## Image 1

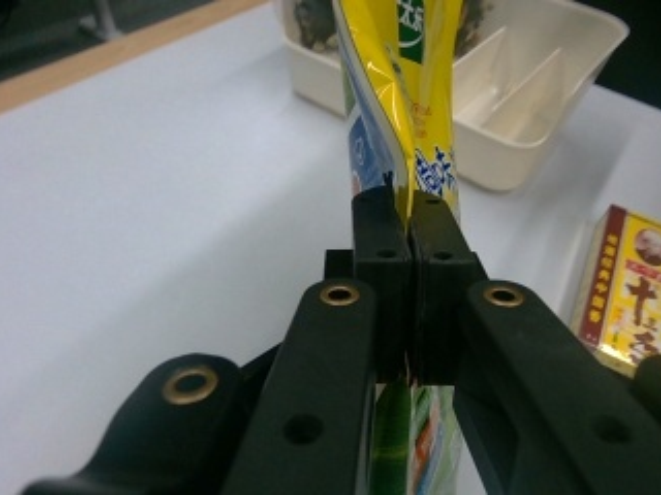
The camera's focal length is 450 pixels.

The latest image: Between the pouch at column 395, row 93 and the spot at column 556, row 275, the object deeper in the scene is the spot at column 556, row 275.
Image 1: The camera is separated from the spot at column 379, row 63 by 10.6 centimeters.
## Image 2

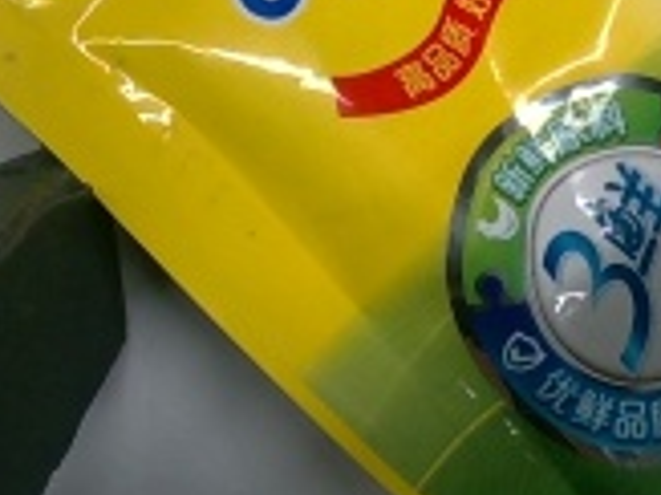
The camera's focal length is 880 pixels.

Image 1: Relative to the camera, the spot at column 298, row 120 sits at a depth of 37.2 centimeters.
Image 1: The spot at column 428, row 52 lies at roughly 13.0 centimeters from the camera.
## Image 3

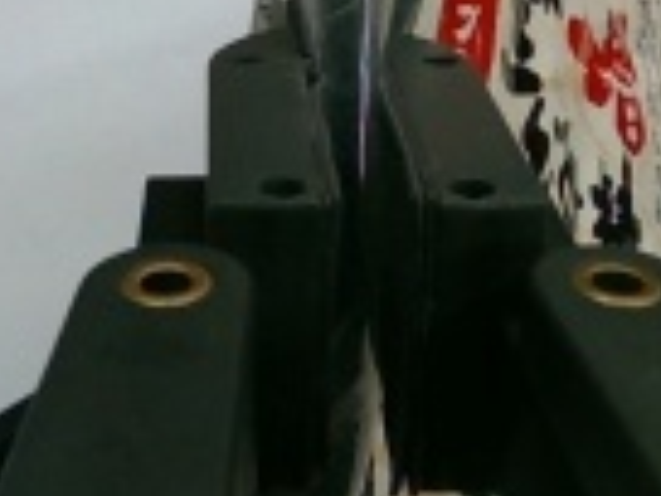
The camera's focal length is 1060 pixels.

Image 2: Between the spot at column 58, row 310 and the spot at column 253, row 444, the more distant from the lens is the spot at column 253, row 444.
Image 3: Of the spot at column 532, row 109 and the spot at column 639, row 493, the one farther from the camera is the spot at column 532, row 109.
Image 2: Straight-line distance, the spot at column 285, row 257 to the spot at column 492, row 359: 2.4 centimeters.
